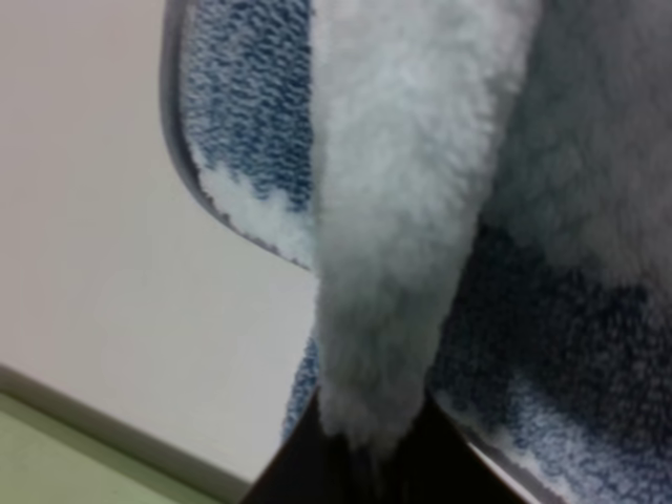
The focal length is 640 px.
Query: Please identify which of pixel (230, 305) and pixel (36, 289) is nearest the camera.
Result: In the depth comparison of pixel (230, 305) and pixel (36, 289), the closer one is pixel (230, 305).
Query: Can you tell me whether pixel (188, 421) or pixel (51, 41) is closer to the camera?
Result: In this photo, of pixel (188, 421) and pixel (51, 41), the one closer to the camera is pixel (51, 41).
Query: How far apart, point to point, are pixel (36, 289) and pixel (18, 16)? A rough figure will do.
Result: A string stretched from pixel (36, 289) to pixel (18, 16) would measure 10 cm.
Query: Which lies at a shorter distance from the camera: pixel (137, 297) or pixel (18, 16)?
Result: Depth-wise, of pixel (137, 297) and pixel (18, 16), the nearer is pixel (18, 16).
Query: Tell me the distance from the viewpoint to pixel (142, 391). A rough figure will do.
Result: Measured from the camera, pixel (142, 391) is 25 cm away.
